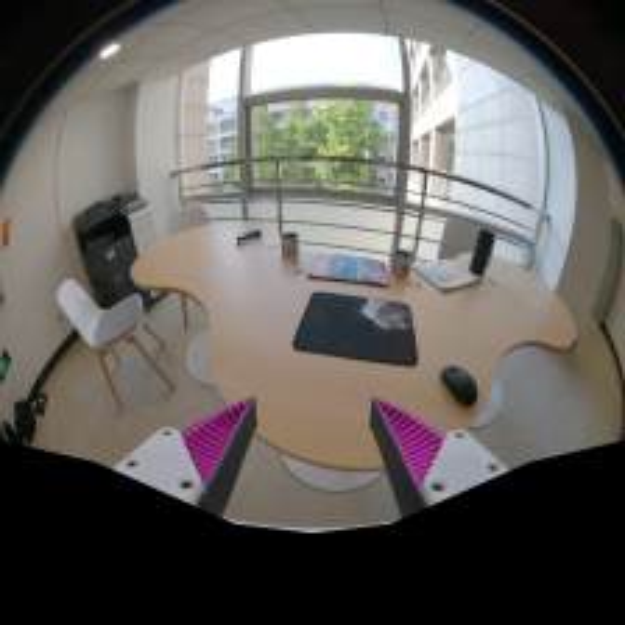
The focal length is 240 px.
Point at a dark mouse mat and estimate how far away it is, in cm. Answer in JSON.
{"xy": [355, 327], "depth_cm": 61.6}
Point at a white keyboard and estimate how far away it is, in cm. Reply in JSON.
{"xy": [445, 274], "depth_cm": 85.1}
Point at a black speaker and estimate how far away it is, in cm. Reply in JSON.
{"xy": [481, 252], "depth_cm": 84.9}
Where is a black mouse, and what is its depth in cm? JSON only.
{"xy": [458, 383], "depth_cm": 43.0}
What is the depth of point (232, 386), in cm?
46.7
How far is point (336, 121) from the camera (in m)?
1.656
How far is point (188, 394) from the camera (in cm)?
125.5
